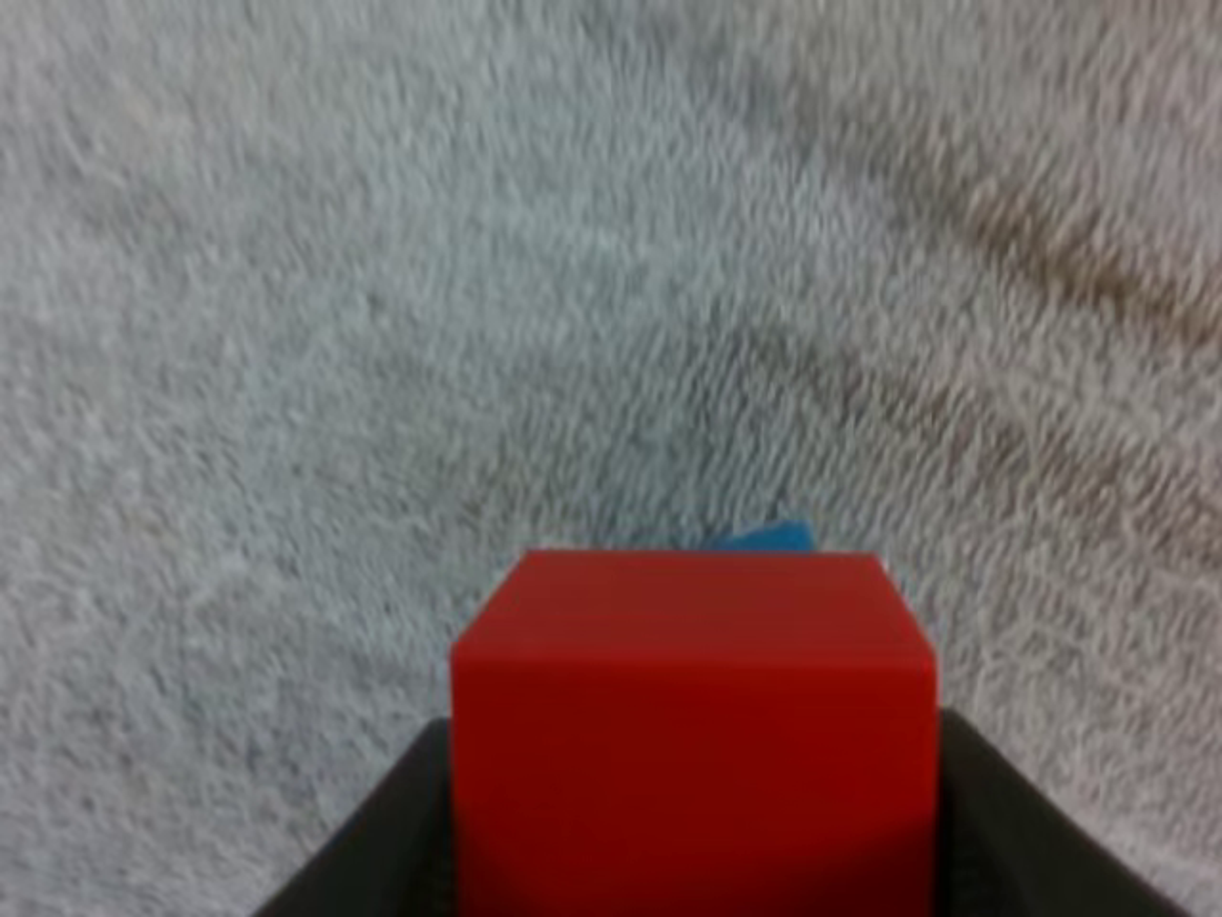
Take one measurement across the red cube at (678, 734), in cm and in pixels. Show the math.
Real size ≈ 3.9 cm
Edge pixels: (453, 734), (936, 734)
Apparent size = 936 - 453 = 483 px
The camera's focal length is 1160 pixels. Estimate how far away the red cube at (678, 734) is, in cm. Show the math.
Depth = focal length * real size / apparent size = 1160 * 3.9 / 483 = 9.4 cm
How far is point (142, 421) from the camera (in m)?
0.19
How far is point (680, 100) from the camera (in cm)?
17.8
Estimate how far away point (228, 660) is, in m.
0.20
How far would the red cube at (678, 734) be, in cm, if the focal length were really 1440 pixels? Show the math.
Depth = focal length * real size / apparent size = 1440 * 3.9 / 483 = 11.6 cm
